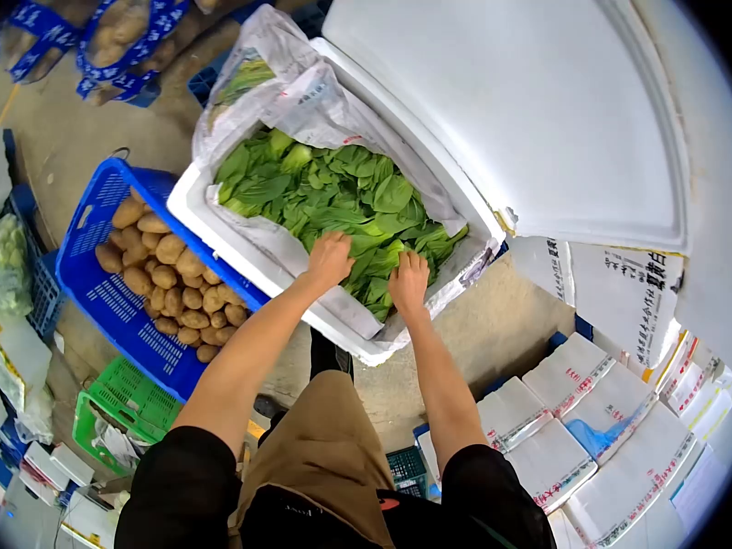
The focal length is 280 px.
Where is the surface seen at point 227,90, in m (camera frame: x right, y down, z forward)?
(-0.243, -0.339, 0.384)

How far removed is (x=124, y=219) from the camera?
2.048ft

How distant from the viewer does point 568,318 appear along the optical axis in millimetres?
1436

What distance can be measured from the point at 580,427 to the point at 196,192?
1.551 meters

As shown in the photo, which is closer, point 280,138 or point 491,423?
point 280,138

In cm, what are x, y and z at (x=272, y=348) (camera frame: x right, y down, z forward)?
(-12.1, 9.8, 34.7)

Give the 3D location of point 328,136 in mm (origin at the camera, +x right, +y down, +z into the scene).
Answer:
(-71, -279, 516)

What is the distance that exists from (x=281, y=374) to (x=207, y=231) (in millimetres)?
881

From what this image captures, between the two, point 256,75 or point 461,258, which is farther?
point 461,258

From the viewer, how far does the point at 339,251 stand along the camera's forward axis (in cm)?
49.1

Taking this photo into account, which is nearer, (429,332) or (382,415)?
(429,332)

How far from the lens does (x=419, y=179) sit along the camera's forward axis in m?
0.582

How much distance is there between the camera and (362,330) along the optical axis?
2.195ft

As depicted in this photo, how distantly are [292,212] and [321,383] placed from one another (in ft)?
1.285

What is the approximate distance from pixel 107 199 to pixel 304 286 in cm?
71.0

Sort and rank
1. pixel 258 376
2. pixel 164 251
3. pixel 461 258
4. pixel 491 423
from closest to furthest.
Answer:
1. pixel 258 376
2. pixel 461 258
3. pixel 164 251
4. pixel 491 423

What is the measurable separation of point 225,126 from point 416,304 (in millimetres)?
480

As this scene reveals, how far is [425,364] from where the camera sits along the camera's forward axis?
1.454ft

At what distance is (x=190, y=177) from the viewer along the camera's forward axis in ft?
1.385

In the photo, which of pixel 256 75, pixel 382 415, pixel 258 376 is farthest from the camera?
pixel 382 415

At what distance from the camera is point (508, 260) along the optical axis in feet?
3.786

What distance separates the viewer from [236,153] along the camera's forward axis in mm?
499

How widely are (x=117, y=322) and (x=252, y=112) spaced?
2.549 feet
